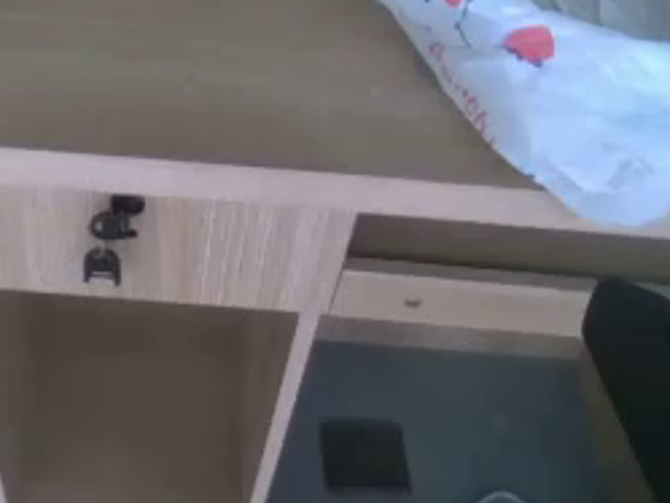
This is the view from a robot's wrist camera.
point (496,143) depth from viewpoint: 53.9 cm
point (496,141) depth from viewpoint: 53.8 cm
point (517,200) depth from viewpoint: 54.5 cm
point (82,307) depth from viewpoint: 109.5 cm
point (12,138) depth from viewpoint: 48.9 cm
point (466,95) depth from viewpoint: 54.4 cm
